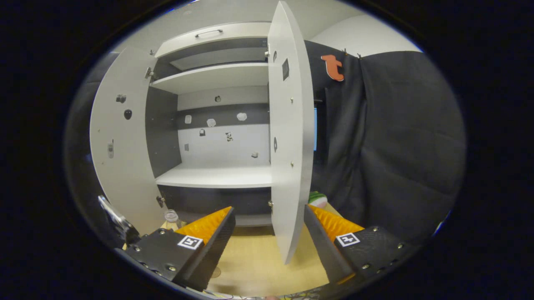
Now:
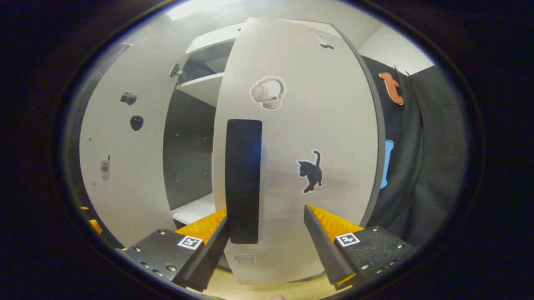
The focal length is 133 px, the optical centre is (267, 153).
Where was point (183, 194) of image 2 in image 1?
[162, 165]
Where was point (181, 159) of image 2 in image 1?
[157, 137]
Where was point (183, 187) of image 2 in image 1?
[161, 159]
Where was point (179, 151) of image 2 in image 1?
[155, 131]
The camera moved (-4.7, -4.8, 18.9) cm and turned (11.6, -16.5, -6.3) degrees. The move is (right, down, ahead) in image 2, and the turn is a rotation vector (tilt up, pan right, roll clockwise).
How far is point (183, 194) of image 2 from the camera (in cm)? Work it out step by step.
Match in image 1: (162, 165)
Lens distortion: too large to triangulate
Depth ≈ 39.5 cm
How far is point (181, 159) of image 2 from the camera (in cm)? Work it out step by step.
Match in image 1: (157, 137)
Lens distortion: too large to triangulate
Depth ≈ 38.9 cm
